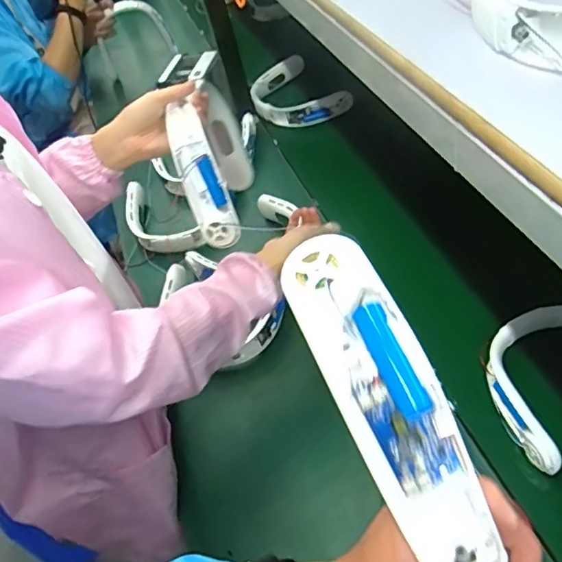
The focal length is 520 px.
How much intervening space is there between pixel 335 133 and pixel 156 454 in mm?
846

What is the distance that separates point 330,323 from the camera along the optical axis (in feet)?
0.99

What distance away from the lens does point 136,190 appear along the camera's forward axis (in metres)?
1.10

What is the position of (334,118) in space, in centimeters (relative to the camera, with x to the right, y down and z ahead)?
(12.3, -37.3, 120.0)

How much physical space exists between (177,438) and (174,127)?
1.465ft

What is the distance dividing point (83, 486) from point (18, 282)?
0.36 m

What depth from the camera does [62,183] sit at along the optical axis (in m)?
0.67

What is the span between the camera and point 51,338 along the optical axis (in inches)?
16.13

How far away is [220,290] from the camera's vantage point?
590 mm

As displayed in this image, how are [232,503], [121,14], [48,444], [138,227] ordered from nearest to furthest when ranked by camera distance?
1. [48,444]
2. [232,503]
3. [138,227]
4. [121,14]

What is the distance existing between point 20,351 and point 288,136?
94.4 centimetres

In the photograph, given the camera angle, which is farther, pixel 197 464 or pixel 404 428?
pixel 197 464

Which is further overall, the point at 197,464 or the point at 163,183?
the point at 163,183

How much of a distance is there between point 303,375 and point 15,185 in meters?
0.49

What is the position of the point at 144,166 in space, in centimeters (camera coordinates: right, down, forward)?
(-29.5, -24.8, 113.0)

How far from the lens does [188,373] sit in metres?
0.53

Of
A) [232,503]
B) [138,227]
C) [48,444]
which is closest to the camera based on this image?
[48,444]

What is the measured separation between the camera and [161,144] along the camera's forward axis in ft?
2.16

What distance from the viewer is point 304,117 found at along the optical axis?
1194 millimetres

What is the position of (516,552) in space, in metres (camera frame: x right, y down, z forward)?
(0.124, 0.143, 0.276)

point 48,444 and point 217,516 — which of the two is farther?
point 217,516

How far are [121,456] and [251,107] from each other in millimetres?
890

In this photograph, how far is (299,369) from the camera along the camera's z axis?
0.81 meters
